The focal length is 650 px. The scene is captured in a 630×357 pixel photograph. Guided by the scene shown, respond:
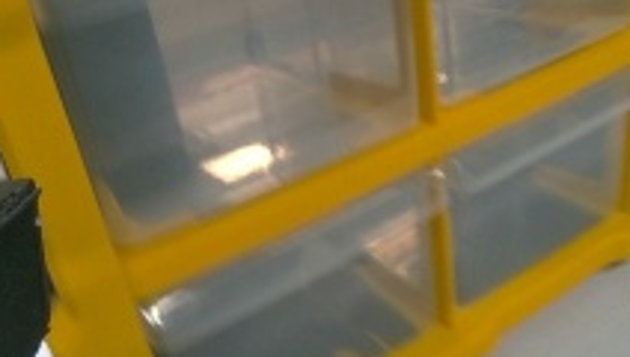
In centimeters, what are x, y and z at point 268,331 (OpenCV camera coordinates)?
(-1.7, 5.4, 23.0)

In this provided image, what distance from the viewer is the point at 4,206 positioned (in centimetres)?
8.4

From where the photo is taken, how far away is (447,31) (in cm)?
22.9

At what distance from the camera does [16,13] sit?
13.8 centimetres

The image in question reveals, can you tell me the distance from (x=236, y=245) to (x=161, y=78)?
5.6cm

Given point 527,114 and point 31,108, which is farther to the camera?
point 527,114

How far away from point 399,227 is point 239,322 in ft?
0.21

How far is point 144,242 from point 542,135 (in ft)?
0.53

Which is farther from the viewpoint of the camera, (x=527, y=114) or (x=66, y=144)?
(x=527, y=114)

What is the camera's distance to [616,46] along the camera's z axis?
277 millimetres

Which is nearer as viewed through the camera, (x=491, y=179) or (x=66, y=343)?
(x=66, y=343)

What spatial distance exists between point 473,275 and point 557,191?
0.187ft

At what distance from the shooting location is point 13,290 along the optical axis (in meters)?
0.08

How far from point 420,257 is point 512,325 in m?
0.07

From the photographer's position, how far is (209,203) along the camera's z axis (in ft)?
0.64

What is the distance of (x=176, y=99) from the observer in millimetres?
179

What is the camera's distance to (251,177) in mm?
201

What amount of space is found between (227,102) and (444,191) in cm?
9.1

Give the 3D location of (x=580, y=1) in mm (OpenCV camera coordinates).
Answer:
(107, -72, 266)

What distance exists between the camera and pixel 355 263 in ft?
0.80

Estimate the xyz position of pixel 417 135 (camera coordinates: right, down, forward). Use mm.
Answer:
(36, -15, 229)

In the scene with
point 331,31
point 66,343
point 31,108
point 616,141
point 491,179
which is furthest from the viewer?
point 616,141

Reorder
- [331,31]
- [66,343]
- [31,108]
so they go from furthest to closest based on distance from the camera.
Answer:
[331,31]
[66,343]
[31,108]
